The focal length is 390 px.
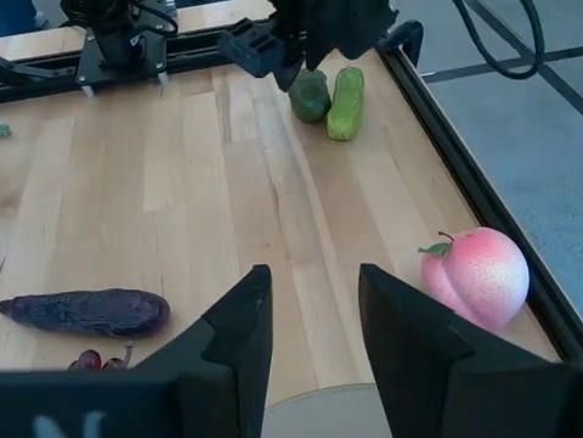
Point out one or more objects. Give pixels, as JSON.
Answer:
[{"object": "grapes", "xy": [96, 360]}]

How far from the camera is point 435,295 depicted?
12.53 inches

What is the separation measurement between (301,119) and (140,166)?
203mm

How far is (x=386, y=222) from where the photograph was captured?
0.40 metres

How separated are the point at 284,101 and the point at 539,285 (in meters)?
0.36

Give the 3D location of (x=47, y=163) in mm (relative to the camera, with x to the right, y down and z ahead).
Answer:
(-297, -67, 472)

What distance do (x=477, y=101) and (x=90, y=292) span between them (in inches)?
70.20

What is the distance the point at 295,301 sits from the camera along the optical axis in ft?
1.17

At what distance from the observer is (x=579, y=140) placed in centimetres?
156.0

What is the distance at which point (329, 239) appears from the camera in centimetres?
39.3

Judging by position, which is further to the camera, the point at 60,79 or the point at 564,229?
the point at 564,229

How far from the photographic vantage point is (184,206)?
0.42 metres

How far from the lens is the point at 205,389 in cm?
4.5

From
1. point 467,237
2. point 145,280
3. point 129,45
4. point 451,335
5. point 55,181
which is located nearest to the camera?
point 451,335

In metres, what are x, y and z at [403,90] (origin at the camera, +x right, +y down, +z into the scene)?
(0.147, -0.168, 0.522)

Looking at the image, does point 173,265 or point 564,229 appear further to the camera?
point 564,229

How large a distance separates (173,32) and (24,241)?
0.36 meters

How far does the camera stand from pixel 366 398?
0.30 m
